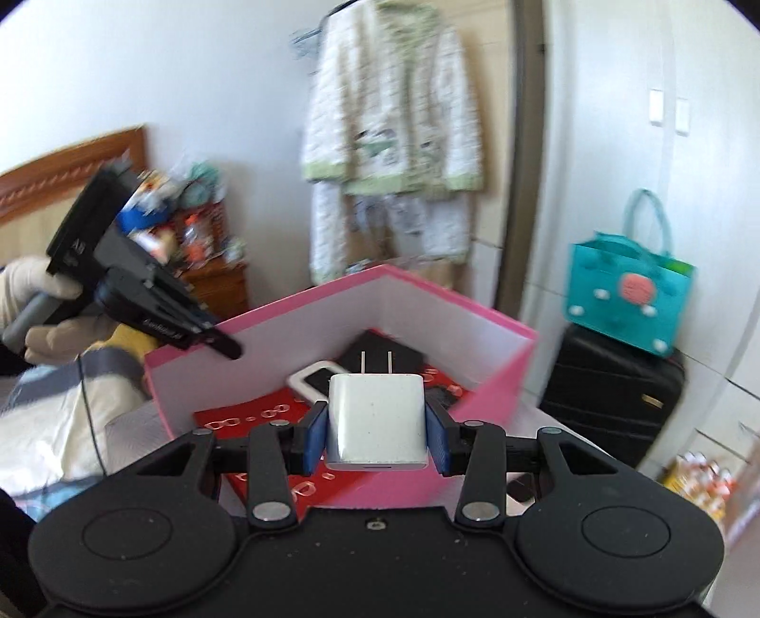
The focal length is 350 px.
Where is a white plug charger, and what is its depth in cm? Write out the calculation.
Location: (375, 419)
Opposite edges: (376, 373), (376, 470)
Size in pixels = 470 − 373 = 97 px
Physical size ≈ 3.8 cm
Distance from the camera = focal length × physical size ÷ size in pixels = 350 × 3.8 ÷ 97 = 13.7 cm
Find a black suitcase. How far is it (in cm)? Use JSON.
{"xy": [613, 395], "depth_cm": 69.0}
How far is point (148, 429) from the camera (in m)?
0.321
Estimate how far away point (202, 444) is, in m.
0.079
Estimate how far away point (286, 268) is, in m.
1.634
